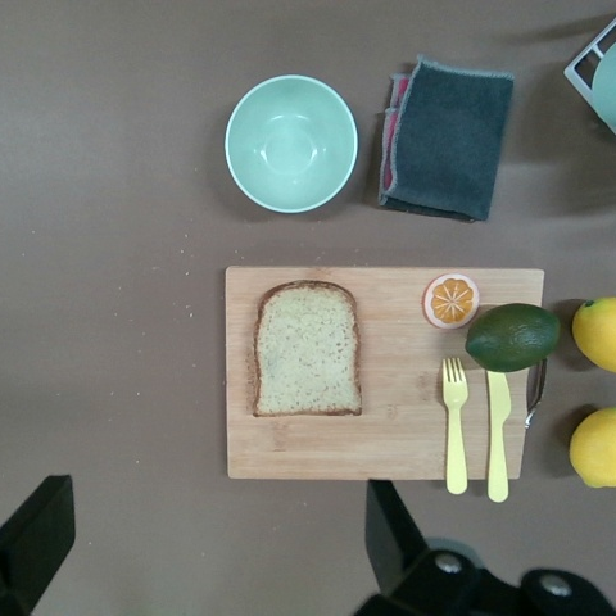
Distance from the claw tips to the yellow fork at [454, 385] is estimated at 42 cm.
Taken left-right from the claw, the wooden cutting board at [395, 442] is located 17 cm right.
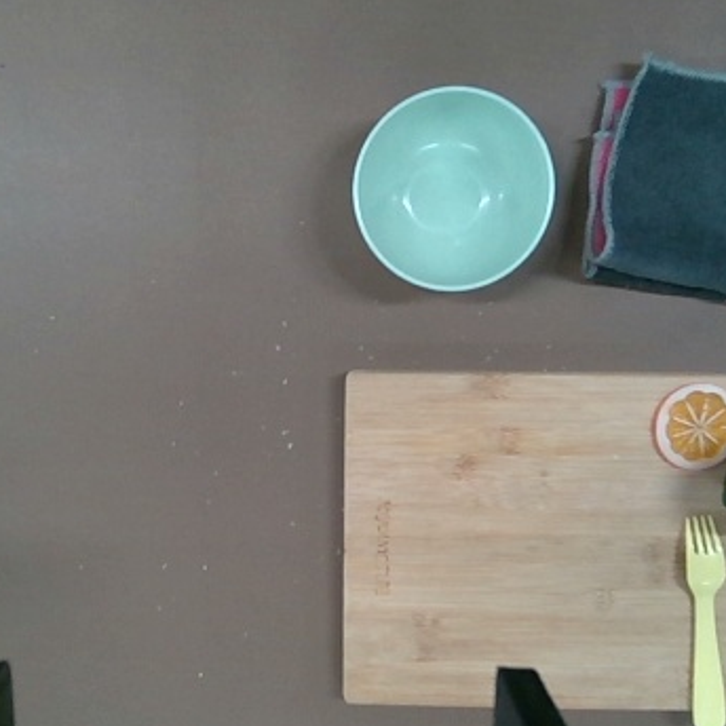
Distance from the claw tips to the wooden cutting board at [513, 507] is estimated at 42 cm.
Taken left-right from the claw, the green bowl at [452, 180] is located 10 cm right.
